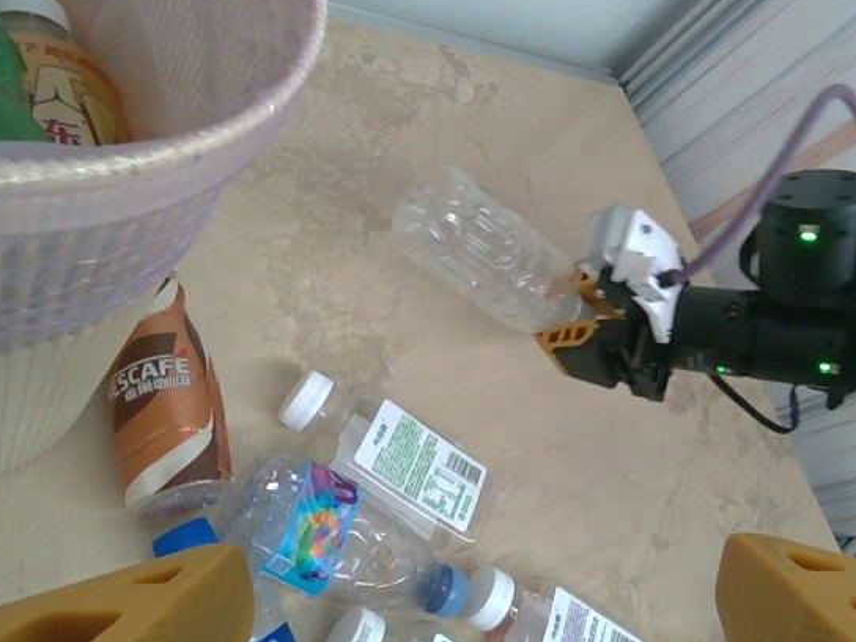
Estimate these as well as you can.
To shift a zoomed-in viewing window from the green bottle at <2, 101> over to the blue label at <302, 564>, would the window move left or right?
Answer:
Right
Which way, left or right, should the view swing so the shot moves off the blue label at <302, 564> and onto the brown label at <73, 96>?
Answer:
Left
If you rotated this photo by 180 degrees, would the blue cap at <191, 534> be the higher of the two, compared with the brown label at <73, 96>?
Answer:
Yes
If rows were numbered upward starting from the bottom edge, which of the blue label at <302, 564> or the green bottle at <2, 101> would be in a higher-numbered row?
Answer:
The green bottle
If the camera rolled a half turn around its lens axis, which side of the image would the green bottle at <2, 101> be on, left or right?
Answer:
Right
Suppose a cable pulls the green bottle at <2, 101> and the blue label at <302, 564> toward the lens at the same speed. Does the green bottle at <2, 101> arrive first?
Answer:
Yes
